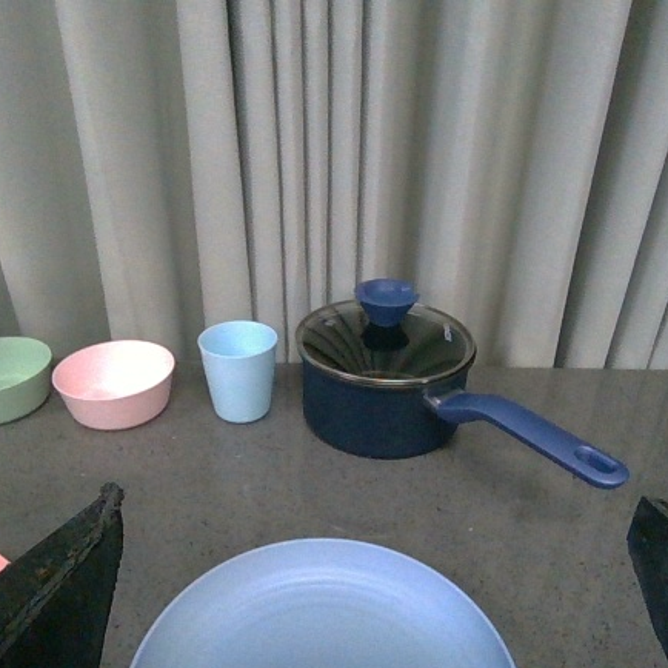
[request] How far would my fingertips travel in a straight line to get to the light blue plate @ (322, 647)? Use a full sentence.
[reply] The gap from the gripper tips to the light blue plate @ (322, 647) is around 12.6 in.
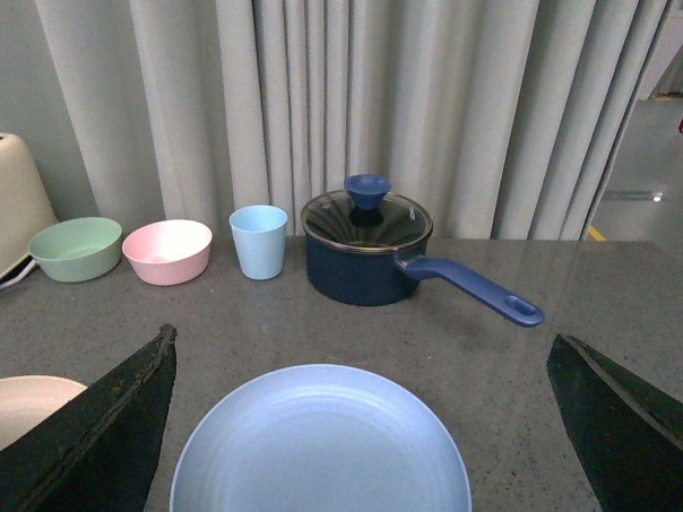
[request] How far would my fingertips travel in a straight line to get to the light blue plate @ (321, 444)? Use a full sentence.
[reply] The gap from the gripper tips to the light blue plate @ (321, 444) is around 12.6 in.
